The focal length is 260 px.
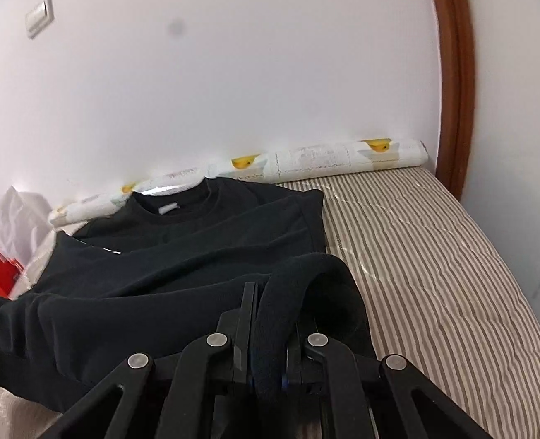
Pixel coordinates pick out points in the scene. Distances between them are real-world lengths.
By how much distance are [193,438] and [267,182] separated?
1.391 feet

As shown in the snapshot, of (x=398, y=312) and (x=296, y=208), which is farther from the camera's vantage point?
(x=296, y=208)

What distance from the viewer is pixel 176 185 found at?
0.452m

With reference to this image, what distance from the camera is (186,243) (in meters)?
0.348

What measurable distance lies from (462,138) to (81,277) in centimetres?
72.2

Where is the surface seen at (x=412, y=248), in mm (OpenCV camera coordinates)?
(185, 36, 294)

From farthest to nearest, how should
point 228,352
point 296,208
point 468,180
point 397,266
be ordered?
point 468,180 → point 296,208 → point 397,266 → point 228,352

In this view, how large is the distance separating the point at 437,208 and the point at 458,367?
259 millimetres

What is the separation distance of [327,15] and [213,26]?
0.185m

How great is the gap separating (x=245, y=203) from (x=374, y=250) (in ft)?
0.674

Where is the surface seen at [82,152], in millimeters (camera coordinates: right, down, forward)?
(-405, -148, 430)

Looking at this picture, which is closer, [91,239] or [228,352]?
[228,352]

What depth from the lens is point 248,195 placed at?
15.91 inches

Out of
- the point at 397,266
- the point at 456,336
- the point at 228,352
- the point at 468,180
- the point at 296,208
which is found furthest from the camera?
the point at 468,180

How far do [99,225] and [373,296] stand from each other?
1.535 feet

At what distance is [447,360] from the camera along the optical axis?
0.171m

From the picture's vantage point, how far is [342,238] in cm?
33.3

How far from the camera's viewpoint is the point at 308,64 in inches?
14.30

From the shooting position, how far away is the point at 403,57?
0.343 m

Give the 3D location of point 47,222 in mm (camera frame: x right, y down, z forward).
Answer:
(-620, 5, 512)

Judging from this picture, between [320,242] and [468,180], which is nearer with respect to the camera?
[320,242]

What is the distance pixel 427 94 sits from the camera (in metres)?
0.378

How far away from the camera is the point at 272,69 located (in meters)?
0.369
